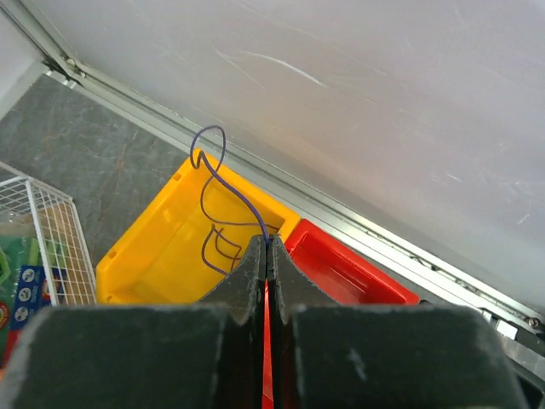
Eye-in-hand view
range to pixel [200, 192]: 0.356 metres
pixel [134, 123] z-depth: 0.414 metres
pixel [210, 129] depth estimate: 0.437 metres
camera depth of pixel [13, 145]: 0.404 metres
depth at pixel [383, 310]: 0.033 metres
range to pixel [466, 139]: 0.205 metres
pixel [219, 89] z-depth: 0.328 metres
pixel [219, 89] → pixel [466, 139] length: 0.224 metres
